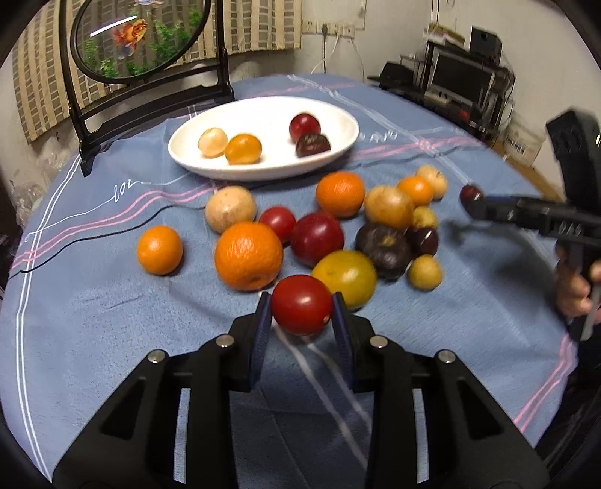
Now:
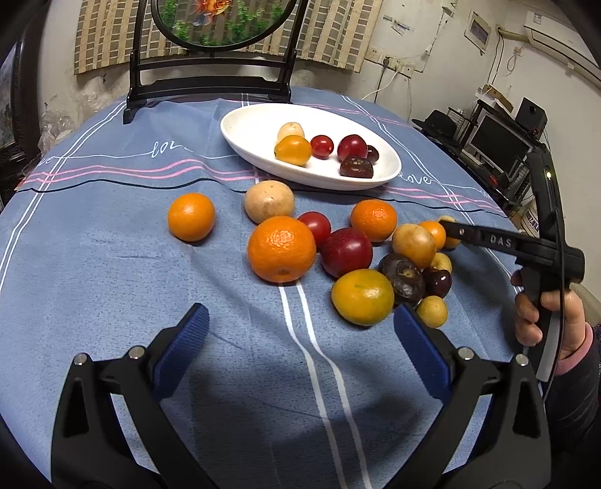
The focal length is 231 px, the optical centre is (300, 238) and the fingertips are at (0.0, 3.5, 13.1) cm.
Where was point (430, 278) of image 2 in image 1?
[414, 238]
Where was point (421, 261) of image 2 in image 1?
[400, 223]
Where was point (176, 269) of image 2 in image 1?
[157, 303]
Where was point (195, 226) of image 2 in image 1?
[163, 259]
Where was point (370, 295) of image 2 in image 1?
[345, 279]
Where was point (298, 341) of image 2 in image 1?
[288, 343]
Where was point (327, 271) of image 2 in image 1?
[303, 262]
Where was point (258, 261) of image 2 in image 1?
[227, 276]
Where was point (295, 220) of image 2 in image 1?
[250, 225]
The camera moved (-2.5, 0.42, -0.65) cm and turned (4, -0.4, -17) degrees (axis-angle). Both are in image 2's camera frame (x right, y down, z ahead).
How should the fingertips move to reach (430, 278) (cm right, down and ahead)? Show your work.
Same point in image 1: (414, 238)
Lens distortion: too large to triangulate
Depth ≈ 17.1 cm
Right of the camera ≈ 11.0 cm
Down from the camera ≈ 3.4 cm
Offset = (right, down, depth) - fingertips = (11.0, 3.4, 17.1) - (0.0, 3.5, 13.1) = (11.0, -0.1, 4.0) cm
Between the fingers? no
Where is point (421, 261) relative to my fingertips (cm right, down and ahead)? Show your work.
Same point in image 1: (400, 223)
Lens distortion: too large to triangulate
Depth ≈ 18.0 cm
Right of the camera ≈ 10.5 cm
Down from the camera ≈ 2.0 cm
Offset = (right, down, depth) - fingertips = (10.5, 2.0, 18.0) - (0.0, 3.5, 13.1) = (10.5, -1.5, 4.9) cm
Between the fingers? no
